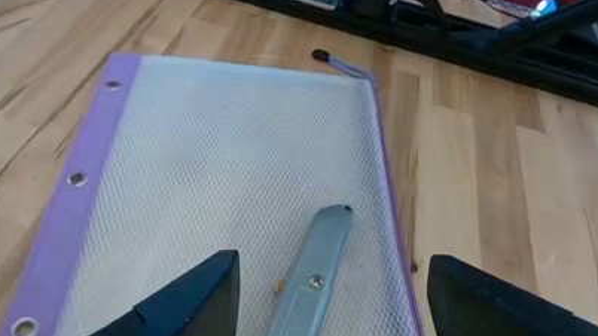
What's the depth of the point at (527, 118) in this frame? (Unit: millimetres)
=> 506 mm.
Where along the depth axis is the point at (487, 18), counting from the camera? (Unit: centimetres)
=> 61.2 cm.
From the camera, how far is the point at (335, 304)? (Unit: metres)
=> 0.308 m.
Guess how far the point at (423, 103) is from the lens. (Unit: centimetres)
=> 48.9 cm.
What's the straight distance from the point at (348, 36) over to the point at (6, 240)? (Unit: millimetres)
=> 400 mm.
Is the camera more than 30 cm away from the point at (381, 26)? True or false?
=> True.
